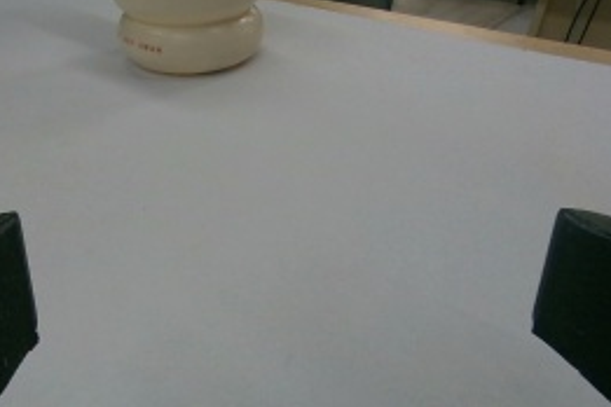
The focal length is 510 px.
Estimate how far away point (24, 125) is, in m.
0.294
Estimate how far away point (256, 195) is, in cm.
23.4
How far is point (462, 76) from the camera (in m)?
0.337
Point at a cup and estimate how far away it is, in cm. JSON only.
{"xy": [183, 5], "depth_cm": 31.2}
